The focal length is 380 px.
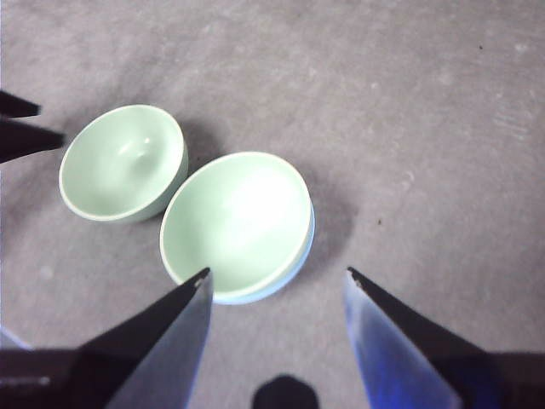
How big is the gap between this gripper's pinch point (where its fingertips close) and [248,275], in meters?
0.22

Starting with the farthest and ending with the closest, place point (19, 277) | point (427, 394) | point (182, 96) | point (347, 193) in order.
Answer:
1. point (182, 96)
2. point (19, 277)
3. point (347, 193)
4. point (427, 394)

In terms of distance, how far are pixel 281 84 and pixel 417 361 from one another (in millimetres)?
424

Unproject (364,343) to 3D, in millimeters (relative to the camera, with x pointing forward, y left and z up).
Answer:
(111, -25, -40)

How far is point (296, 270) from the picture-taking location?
12.87 inches

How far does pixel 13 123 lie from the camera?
0.30 m

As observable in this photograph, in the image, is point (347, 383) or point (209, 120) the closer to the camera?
point (347, 383)

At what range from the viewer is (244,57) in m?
0.50

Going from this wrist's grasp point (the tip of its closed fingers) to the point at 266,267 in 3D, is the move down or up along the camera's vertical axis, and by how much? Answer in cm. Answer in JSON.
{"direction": "down", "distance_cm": 3.4}

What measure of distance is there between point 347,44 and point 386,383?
44.6 centimetres

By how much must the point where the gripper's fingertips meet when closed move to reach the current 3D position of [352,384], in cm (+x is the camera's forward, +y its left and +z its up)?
(18.3, -6.1, -12.3)

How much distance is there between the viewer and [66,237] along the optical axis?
434 millimetres

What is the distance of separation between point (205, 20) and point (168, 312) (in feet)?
1.75

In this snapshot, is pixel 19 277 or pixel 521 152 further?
pixel 19 277

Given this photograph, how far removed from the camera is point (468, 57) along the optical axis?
426 mm

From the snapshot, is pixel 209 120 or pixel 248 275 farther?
pixel 209 120

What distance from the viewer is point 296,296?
356 mm

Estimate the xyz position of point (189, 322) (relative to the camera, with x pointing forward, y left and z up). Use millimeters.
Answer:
(104, 24, -32)

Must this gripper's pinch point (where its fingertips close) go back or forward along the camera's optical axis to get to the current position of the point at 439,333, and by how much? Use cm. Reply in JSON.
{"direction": "back", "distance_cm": 4.5}

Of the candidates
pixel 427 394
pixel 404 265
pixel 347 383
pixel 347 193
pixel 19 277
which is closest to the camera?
pixel 427 394

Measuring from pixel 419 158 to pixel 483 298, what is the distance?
0.467 ft

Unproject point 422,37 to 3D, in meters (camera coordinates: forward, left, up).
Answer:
(0.452, -0.168, 0.194)

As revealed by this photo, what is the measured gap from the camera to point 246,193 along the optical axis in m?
0.39

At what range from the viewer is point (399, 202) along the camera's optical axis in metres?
0.37

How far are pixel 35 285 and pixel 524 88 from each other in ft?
1.82

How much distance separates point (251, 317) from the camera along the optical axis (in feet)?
1.17

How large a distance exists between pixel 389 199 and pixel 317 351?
157 mm
